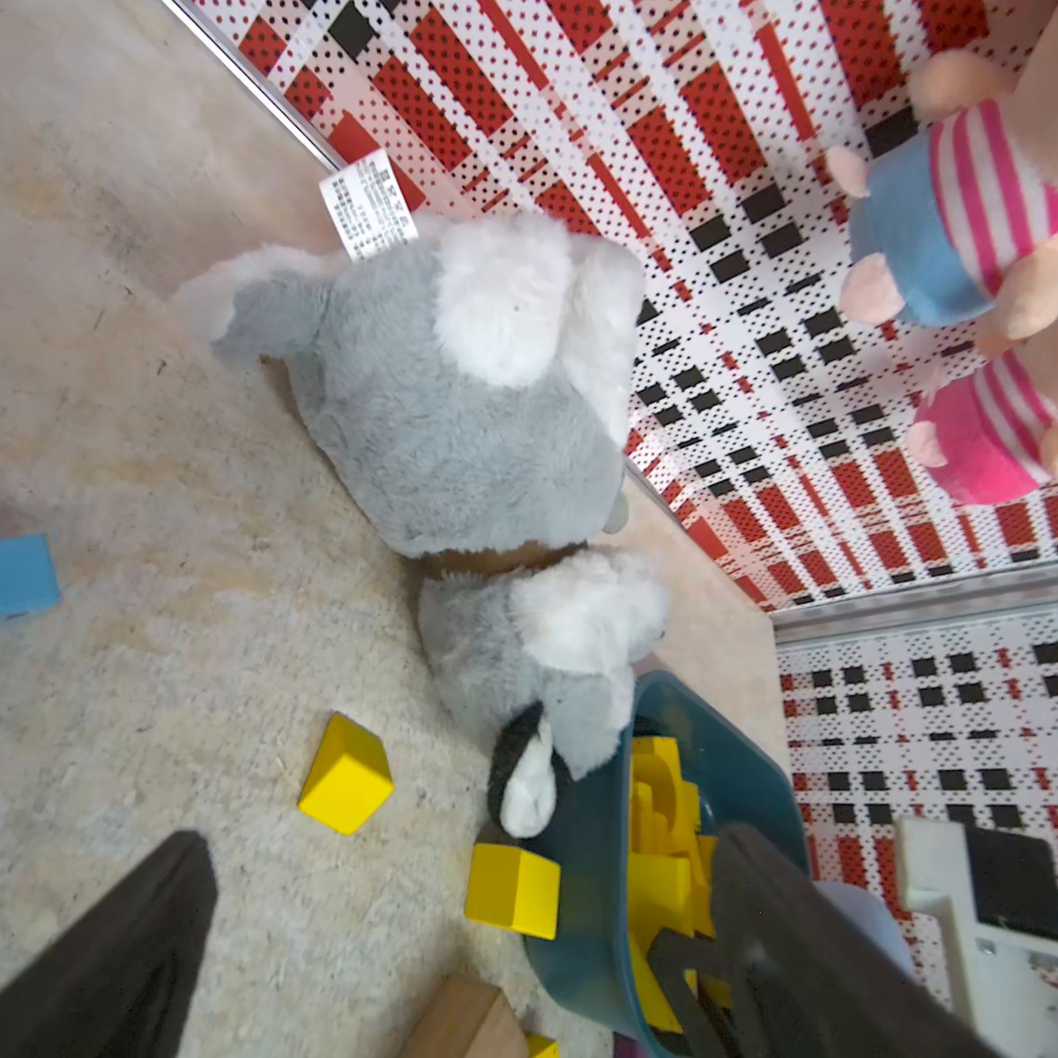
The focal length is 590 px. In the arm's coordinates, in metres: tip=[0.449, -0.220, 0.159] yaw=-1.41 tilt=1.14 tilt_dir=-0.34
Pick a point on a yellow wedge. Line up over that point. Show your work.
Yellow wedge: at (346, 775)
Spot straight below the gripper: (123, 845)
Error right in the picture ≈ 0.071 m
Error up in the picture ≈ 0.022 m
Picture right, in the arm's axes = (cos(yaw), sin(yaw)) = (cos(-1.41), sin(-1.41)) = (0.160, -0.987)
Picture up, in the arm's axes = (-sin(yaw), cos(yaw)) = (0.987, 0.160)
Move = error right × picture right + error up × picture up = 0.071 × (0.160, -0.987) + 0.022 × (0.987, 0.160) = (0.033, -0.067) m
Target = tip + move = (0.449, -0.220) + (0.033, -0.067) = (0.482, -0.287) m
Length of the move = √(0.033² + (-0.067)²) = 0.075 m
Lined up already (within 0.02 m)? 0.075 ≥ 0.02, so no
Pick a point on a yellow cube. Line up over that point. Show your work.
Yellow cube: at (512, 890)
Spot straight below the gripper: (123, 845)
Error right in the picture ≈ 0.157 m
Error up in the picture ≈ -0.018 m
Picture right, in the arm's axes = (cos(yaw), sin(yaw)) = (cos(-1.41), sin(-1.41)) = (0.160, -0.987)
Picture up, in the arm's axes = (-sin(yaw), cos(yaw)) = (0.987, 0.160)
Move = error right × picture right + error up × picture up = 0.157 × (0.160, -0.987) + (-0.018) × (0.987, 0.160) = (0.007, -0.158) m
Target = tip + move = (0.449, -0.220) + (0.007, -0.158) = (0.456, -0.378) m
Length of the move = √(0.007² + (-0.158)²) = 0.158 m
Lined up already (within 0.02 m)? 0.158 ≥ 0.02, so no
